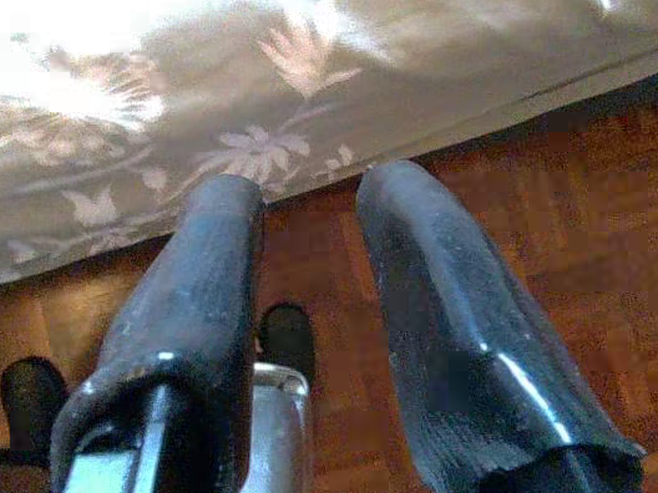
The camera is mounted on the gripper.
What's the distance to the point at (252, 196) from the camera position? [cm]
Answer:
around 8.5 cm
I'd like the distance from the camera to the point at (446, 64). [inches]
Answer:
around 12.2 in
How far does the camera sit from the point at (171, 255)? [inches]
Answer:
around 2.6 in
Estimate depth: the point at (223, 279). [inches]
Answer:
around 2.4 in
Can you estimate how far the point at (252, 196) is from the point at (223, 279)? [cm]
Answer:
around 2.6 cm
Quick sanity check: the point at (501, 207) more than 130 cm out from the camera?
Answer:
no
